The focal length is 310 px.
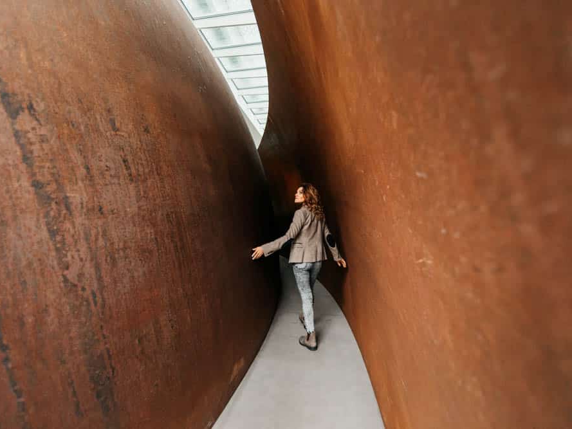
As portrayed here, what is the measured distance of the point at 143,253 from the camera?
5.22 ft

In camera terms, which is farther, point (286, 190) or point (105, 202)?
point (286, 190)

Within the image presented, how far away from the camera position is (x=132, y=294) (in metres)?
1.50

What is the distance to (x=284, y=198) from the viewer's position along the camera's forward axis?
5.58 metres

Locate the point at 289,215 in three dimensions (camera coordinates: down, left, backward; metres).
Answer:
(0.02, -0.07, -5.58)

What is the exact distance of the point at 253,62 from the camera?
11.8 m

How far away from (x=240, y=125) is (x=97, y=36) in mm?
2019

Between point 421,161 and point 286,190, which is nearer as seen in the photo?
point 421,161

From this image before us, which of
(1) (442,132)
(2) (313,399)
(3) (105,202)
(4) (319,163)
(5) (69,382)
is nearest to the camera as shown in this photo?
(1) (442,132)

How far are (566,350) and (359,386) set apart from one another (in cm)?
206

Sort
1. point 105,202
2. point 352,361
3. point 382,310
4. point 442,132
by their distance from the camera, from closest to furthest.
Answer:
point 442,132, point 105,202, point 382,310, point 352,361

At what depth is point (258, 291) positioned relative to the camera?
9.71 ft

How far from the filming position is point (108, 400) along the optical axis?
52.8 inches

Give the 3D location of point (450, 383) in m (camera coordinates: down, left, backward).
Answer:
(0.51, -0.50, -0.93)

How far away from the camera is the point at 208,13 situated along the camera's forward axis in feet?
29.9

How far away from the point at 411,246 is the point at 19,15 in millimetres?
1862

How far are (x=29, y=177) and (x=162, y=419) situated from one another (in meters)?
1.29

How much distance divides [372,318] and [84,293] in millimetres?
1615

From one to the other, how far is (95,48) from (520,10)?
1807 millimetres

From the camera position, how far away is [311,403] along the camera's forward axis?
217 cm

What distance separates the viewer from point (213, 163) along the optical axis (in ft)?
8.09

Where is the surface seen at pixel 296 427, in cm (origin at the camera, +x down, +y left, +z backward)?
(135, -7, -197)

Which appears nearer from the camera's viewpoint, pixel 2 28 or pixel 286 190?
pixel 2 28
